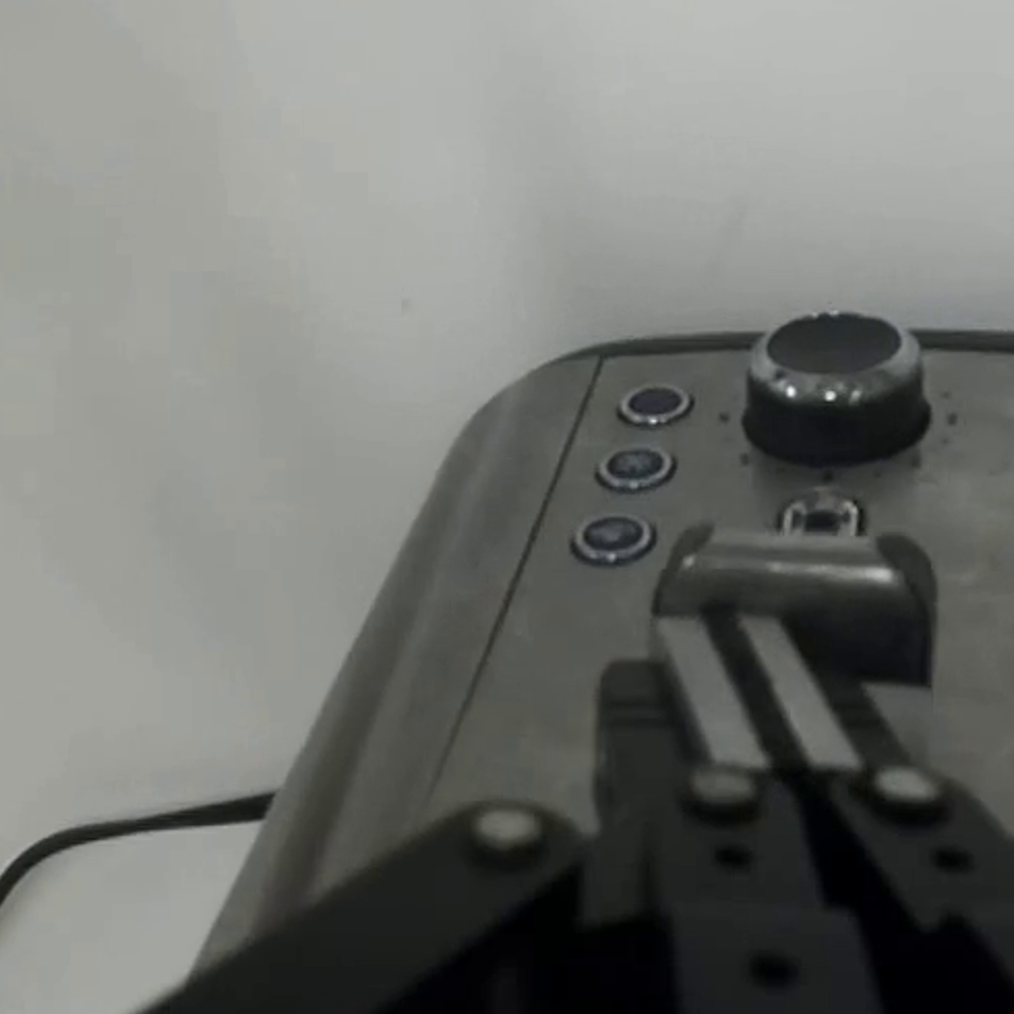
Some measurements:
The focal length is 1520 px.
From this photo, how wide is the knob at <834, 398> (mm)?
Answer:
26 millimeters.
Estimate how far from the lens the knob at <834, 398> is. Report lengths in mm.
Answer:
224 millimeters.
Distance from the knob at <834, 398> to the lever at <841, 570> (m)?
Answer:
0.050 meters.
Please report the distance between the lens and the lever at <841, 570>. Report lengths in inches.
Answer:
7.2 inches.
